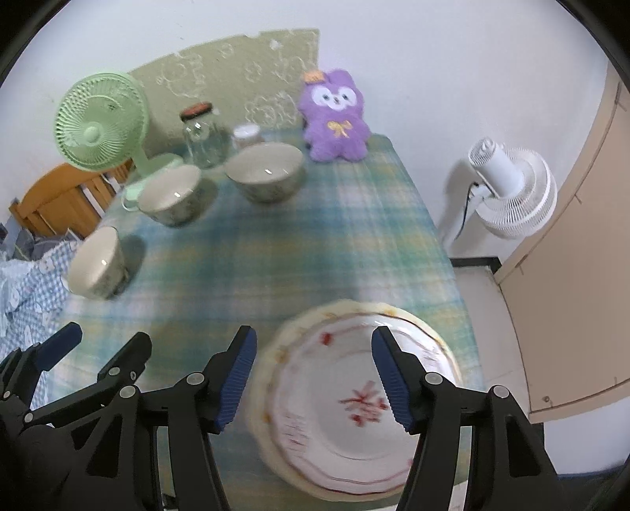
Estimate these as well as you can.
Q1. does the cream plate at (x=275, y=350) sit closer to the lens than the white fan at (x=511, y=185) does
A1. Yes

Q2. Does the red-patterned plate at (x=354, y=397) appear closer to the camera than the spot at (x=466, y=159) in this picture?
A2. Yes

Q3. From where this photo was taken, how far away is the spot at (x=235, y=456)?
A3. I'd say 195mm.

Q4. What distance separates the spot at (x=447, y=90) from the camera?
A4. Roughly 424mm.

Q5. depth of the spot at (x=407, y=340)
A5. Roughly 222mm from the viewpoint.

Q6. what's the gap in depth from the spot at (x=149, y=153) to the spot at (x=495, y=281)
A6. Around 592mm deeper.

